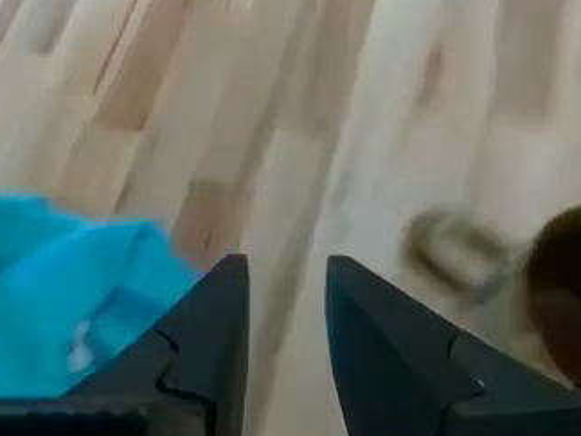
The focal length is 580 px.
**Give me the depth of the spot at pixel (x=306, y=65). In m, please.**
Approximately 0.421 metres.

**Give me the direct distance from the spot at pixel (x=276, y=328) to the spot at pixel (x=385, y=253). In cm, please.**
roughly 8.4 centimetres

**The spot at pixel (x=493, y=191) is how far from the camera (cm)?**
Close to 39.1 centimetres.

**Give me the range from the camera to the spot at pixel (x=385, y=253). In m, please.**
That's 0.379 metres.

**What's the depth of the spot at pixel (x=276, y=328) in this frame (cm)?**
Approximately 36.5 centimetres.

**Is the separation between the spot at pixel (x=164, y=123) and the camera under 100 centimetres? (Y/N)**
Y

